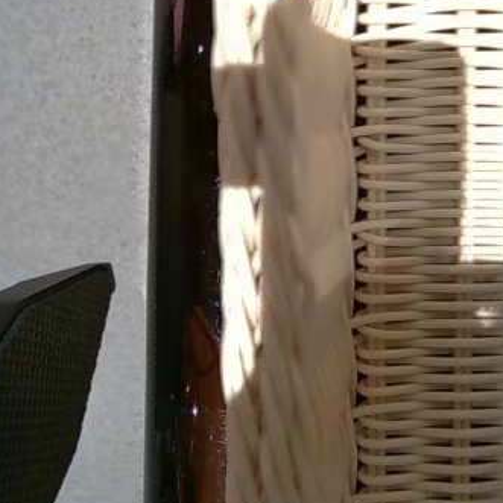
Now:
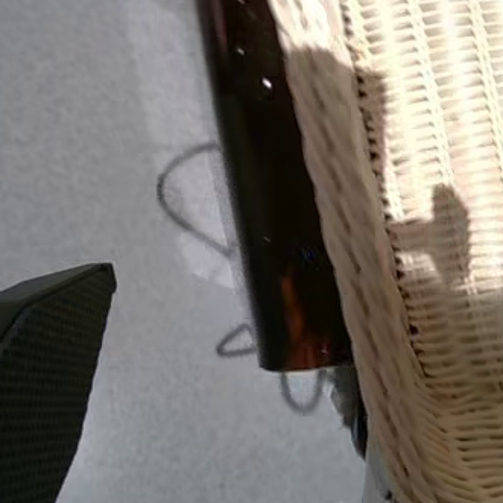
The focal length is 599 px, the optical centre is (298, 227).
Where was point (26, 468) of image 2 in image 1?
on the gripper
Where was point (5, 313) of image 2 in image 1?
on the gripper
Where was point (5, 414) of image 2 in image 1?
on the gripper
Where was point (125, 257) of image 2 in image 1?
hidden
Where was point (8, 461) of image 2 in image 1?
on the gripper
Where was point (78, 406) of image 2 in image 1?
on the gripper
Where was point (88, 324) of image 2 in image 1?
on the gripper
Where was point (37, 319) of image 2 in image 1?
on the gripper
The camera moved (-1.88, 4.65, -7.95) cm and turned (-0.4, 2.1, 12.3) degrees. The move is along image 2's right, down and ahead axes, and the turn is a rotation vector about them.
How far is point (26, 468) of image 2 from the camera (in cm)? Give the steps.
In image 1: it moves with the camera, so can't triangulate
Depth ~ 8.2 cm
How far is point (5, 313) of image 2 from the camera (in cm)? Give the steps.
In image 1: it moves with the camera, so can't triangulate
Depth ~ 8.2 cm
